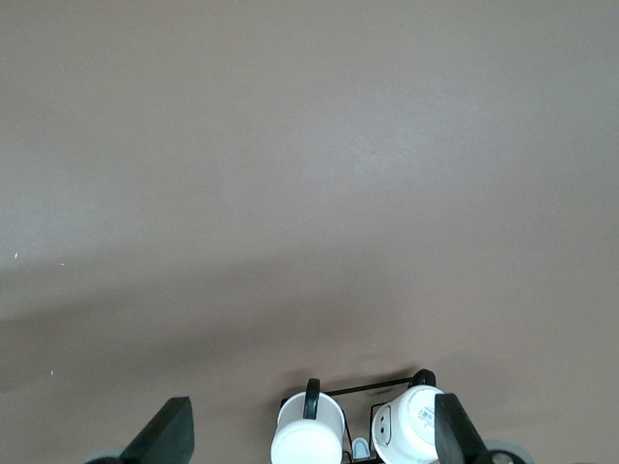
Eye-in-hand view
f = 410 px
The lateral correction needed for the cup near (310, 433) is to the left.
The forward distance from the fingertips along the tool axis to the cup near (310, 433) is 310 mm.
